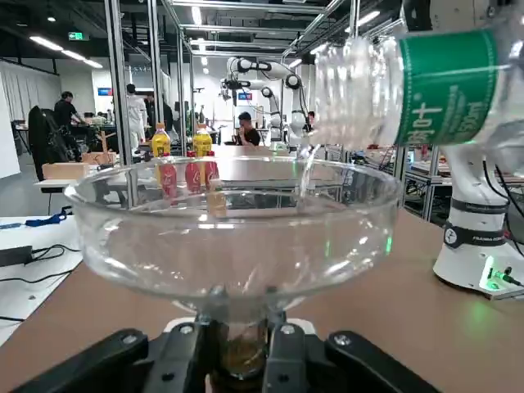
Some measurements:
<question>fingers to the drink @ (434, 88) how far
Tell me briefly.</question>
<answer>19 cm.</answer>
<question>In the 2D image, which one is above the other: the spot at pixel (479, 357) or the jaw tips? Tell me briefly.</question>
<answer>The jaw tips appear above the spot at pixel (479, 357) in the 2D image.</answer>
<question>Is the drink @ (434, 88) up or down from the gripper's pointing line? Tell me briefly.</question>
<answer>You'd move up.</answer>
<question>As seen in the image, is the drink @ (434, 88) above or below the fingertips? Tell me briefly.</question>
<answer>The drink @ (434, 88) appears above the fingertips in the image.</answer>
